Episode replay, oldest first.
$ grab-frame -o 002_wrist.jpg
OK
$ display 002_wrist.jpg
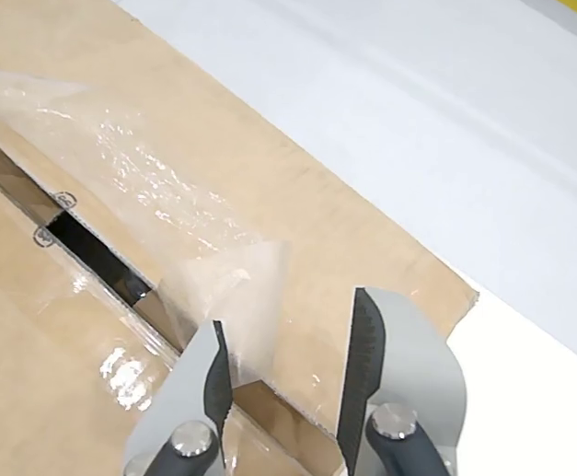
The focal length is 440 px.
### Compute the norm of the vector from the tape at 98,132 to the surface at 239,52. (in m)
1.259 m

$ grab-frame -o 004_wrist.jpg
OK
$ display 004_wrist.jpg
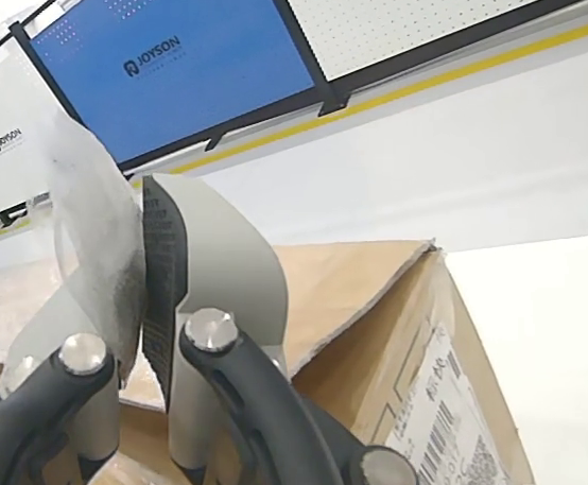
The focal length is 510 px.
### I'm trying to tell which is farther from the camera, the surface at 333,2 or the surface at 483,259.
The surface at 333,2

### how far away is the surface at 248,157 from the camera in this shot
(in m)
2.504 m

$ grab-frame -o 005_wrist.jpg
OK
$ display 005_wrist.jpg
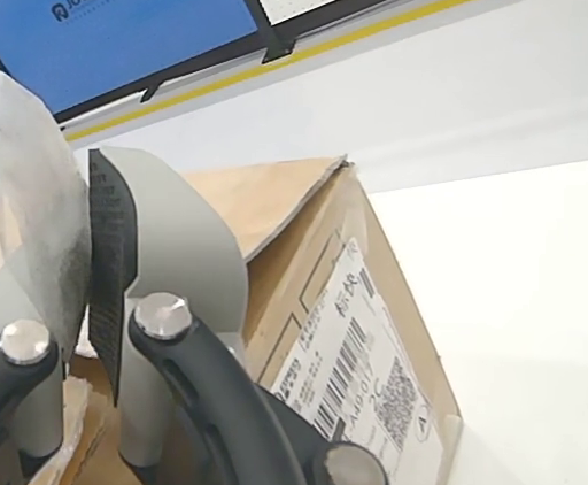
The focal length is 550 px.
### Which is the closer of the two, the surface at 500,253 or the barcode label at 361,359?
The barcode label at 361,359

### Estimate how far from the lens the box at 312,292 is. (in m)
0.201 m

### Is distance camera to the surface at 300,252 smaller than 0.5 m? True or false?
True

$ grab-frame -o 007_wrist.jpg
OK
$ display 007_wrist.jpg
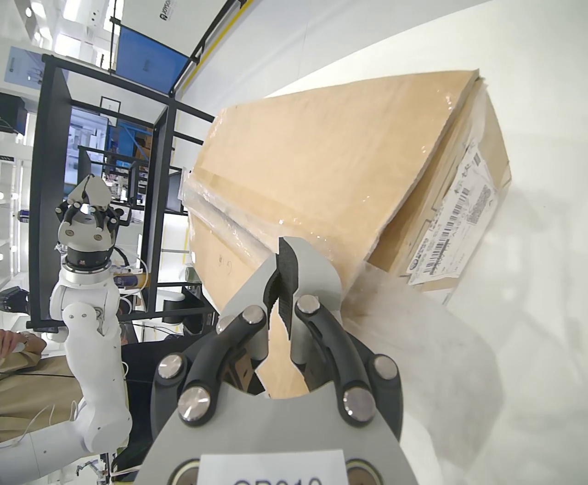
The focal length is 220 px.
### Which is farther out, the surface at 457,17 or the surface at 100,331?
The surface at 100,331

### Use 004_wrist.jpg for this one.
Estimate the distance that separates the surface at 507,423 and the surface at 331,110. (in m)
2.325 m

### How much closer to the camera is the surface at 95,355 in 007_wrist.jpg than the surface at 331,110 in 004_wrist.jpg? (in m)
2.082 m

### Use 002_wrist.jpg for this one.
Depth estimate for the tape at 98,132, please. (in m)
0.223 m

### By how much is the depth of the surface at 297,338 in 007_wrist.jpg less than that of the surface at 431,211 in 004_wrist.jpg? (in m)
1.482 m

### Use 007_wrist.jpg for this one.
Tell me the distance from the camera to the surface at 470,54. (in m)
0.217 m

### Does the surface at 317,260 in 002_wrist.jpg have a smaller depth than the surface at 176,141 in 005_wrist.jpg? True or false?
True

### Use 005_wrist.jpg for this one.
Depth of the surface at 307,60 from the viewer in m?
2.287 m

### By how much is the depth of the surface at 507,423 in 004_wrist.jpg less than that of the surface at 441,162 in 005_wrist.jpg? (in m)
1.210 m

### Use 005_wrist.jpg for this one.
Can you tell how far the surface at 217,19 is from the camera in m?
2.408 m

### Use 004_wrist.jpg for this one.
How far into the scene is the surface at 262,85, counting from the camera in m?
2.528 m

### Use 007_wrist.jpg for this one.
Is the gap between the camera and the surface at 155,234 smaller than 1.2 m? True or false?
True

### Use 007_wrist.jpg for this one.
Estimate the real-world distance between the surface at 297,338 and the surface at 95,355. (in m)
0.525 m

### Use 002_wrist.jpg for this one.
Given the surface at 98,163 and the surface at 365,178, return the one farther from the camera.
The surface at 365,178

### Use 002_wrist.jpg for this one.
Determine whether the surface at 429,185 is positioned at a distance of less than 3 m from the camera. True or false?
True

